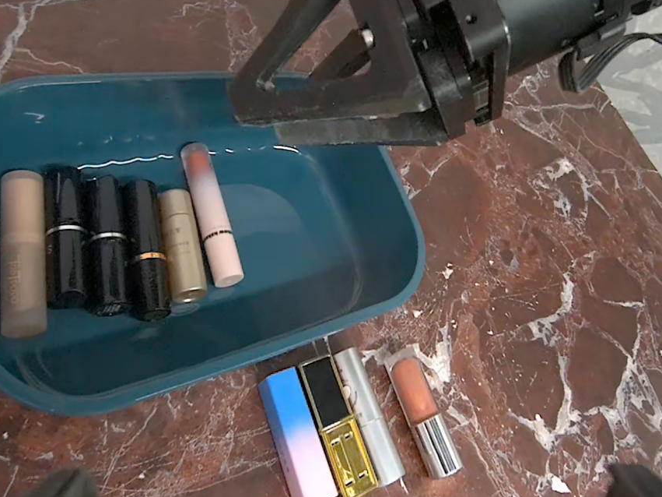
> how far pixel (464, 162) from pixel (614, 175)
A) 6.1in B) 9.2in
B
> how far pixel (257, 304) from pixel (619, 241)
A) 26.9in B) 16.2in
B
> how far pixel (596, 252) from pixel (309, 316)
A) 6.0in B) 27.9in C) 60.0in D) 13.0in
D
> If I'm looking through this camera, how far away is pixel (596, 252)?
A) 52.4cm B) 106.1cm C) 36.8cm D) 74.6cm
A
